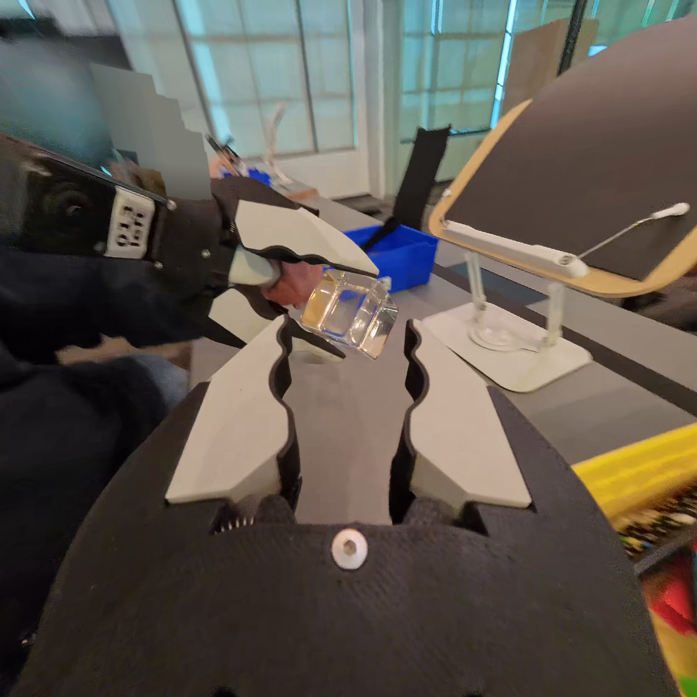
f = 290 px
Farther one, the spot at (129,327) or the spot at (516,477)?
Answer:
the spot at (129,327)
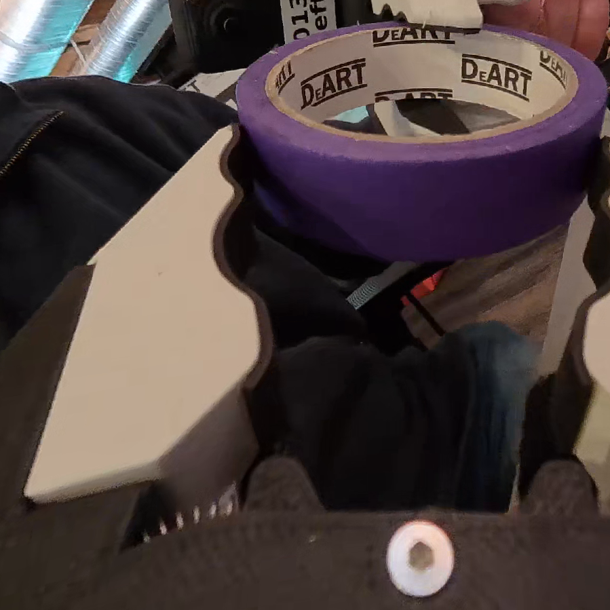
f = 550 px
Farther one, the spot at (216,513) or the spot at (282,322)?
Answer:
the spot at (282,322)
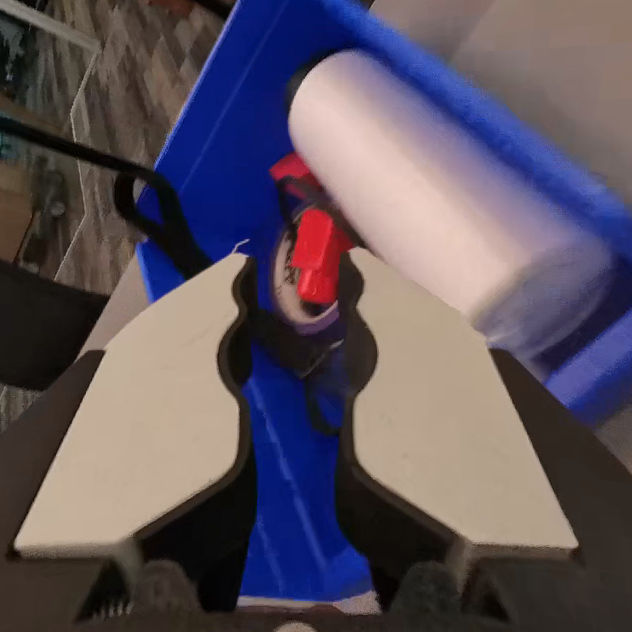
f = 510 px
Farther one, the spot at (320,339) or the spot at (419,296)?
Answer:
the spot at (320,339)
